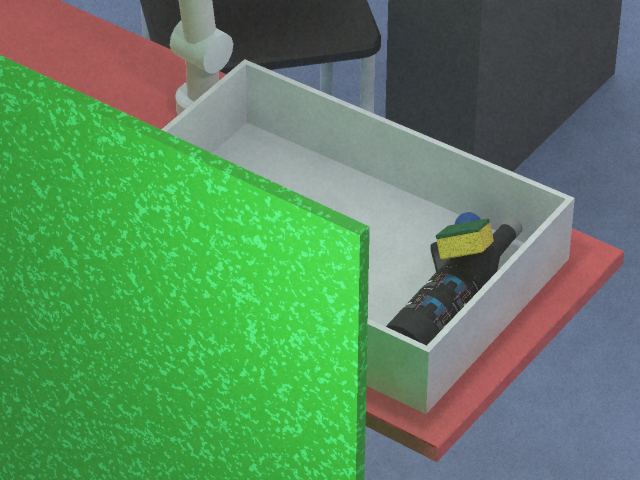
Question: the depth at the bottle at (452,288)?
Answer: 347 centimetres.

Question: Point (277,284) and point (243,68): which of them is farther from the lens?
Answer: Point (243,68).

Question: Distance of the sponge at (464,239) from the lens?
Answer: 344 centimetres.

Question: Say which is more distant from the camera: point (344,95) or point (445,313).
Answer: Point (344,95).

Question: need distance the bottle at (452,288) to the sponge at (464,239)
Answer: 8 centimetres.

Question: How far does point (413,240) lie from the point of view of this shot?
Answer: 367 centimetres.

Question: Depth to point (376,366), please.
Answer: 340 centimetres.

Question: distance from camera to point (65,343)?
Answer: 336 centimetres.

